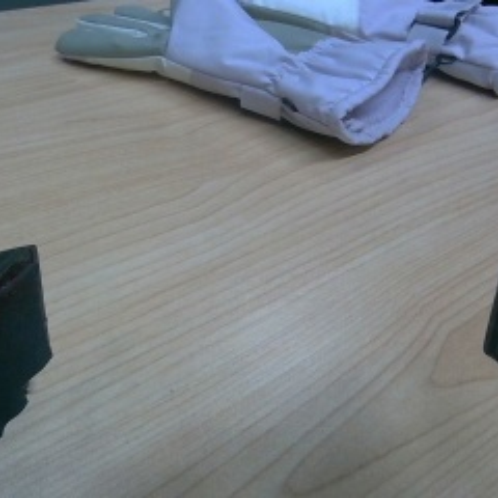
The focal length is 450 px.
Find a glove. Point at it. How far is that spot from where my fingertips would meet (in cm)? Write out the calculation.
Where the fingertips would meet: at (262, 279), depth ≈ 11.4 cm
Glove: at (328, 84), depth ≈ 23.9 cm
Forward = object depth - fingertip depth = 23.9 - 11.4 = 12.5 cm
Right of the fingertips ≈ 4.6 cm
Down from the fingertips ≈ -9.5 cm
Straight-line distance = √(forward² + right² + down²) = √(12.5² + 4.6² + (-9.5)²) = 16.4 cm
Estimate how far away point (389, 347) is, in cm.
15.2
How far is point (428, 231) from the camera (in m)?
0.20
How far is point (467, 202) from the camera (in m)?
0.22
